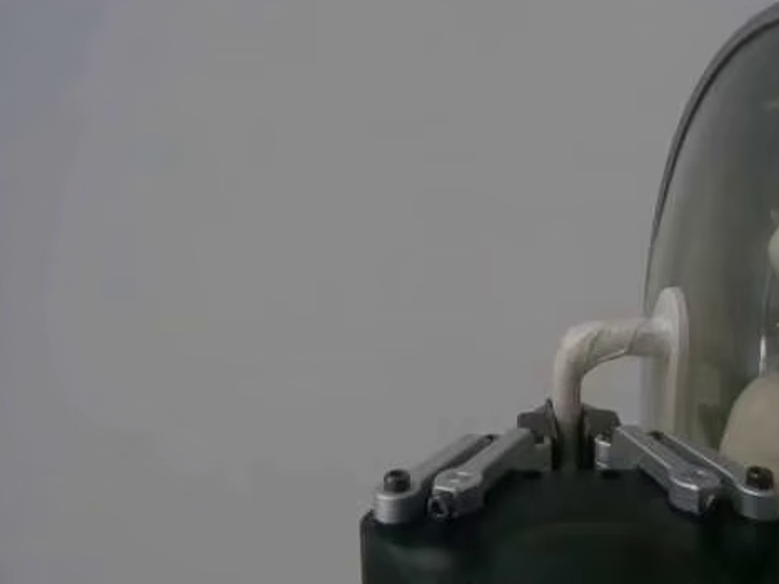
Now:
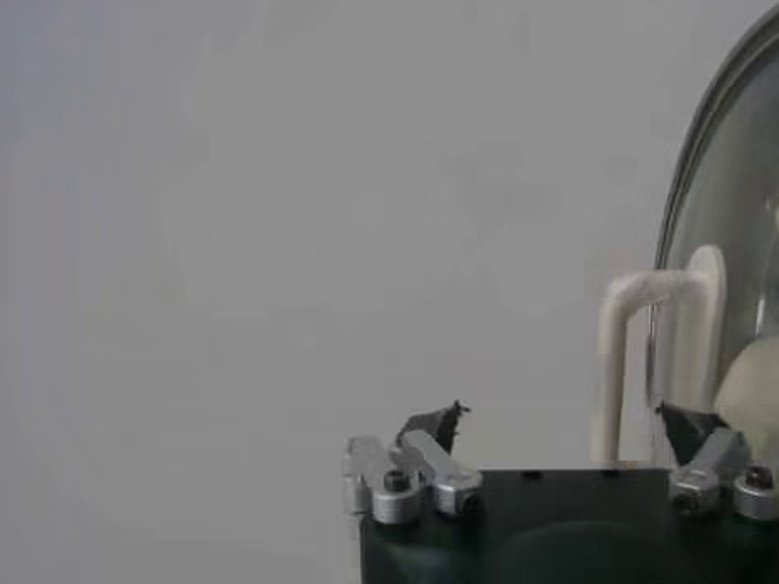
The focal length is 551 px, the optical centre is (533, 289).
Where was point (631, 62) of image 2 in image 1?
[612, 72]
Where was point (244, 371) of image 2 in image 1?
[228, 423]
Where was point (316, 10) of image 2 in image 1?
[280, 42]
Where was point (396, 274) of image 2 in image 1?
[380, 311]
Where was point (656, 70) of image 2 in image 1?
[639, 78]
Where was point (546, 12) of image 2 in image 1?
[519, 26]
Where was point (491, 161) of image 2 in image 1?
[471, 185]
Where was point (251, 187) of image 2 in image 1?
[223, 231]
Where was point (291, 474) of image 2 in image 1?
[283, 528]
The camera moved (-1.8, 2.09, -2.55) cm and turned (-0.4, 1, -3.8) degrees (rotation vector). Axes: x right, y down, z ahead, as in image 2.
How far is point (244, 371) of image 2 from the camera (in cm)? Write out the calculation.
Match in image 1: (228, 423)
Lens distortion: small
Without the rotation = (228, 423) rotated by (0.4, -1, 3.8) degrees = (208, 399)
Shift in x = 208 − 244 = -36 px
Pixels from centre = 208 − 533 = -325 px
Depth = (focal length × move right − pixels from centre × move ahead) / shift = (551 × (-1.8) − (-325) × (-2.55)) / (-36) = (-991.8 − 828.75) / (-36) = -1820.55 / (-36) = 50.6 cm
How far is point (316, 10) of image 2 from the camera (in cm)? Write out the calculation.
Match in image 1: (280, 42)
Lens distortion: small
Without the rotation = (280, 42) rotated by (0.4, -1, 3.8) degrees = (285, 19)
Shift in x = 285 − 316 = -31 px
Pixels from centre = 285 − 533 = -248 px
Depth = (focal length × move right − pixels from centre × move ahead) / shift = (551 × (-1.8) − (-248) × (-2.55)) / (-31) = (-991.8 − 632.4) / (-31) = -1624.2 / (-31) = 52.4 cm
